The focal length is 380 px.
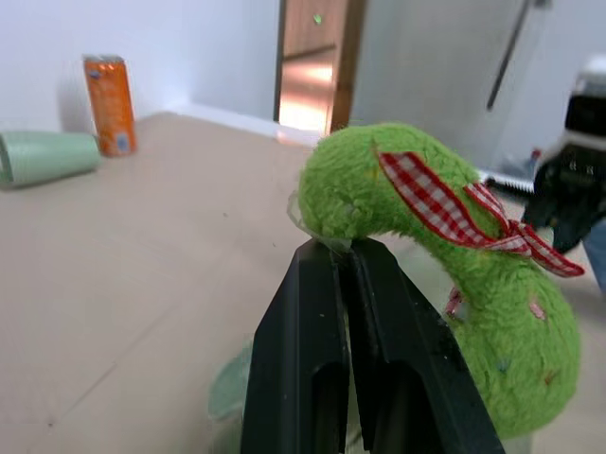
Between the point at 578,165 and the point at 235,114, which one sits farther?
the point at 235,114

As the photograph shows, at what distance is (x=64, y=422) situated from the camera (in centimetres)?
23.6

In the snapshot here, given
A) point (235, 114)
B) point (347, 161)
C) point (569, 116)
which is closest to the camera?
point (347, 161)

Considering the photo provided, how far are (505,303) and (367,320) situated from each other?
48 mm

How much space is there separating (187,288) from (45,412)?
13.7 cm

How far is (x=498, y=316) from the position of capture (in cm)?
9.2

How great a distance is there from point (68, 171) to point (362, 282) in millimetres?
539

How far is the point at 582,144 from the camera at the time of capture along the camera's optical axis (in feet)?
0.768

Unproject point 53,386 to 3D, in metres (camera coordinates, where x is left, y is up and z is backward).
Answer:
(0.175, -0.110, -0.255)

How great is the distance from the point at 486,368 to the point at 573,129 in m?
0.218

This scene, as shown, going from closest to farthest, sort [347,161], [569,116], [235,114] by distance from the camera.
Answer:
[347,161]
[569,116]
[235,114]

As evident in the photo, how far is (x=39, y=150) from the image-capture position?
45.8 cm

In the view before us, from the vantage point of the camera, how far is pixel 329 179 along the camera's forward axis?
0.086 m

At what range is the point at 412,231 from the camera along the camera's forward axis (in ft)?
0.284

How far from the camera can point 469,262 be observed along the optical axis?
0.090 meters

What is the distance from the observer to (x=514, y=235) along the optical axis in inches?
3.61

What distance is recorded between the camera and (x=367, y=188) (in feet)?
0.272

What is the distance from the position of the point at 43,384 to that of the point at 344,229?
11.03 inches

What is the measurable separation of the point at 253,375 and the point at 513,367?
64 mm

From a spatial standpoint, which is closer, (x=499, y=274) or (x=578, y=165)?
(x=499, y=274)

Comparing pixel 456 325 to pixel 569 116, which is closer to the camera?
pixel 456 325

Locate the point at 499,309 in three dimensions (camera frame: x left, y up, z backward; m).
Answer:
(-0.048, -0.020, -0.092)

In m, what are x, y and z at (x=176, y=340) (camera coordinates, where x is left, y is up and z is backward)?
(0.103, -0.090, -0.296)
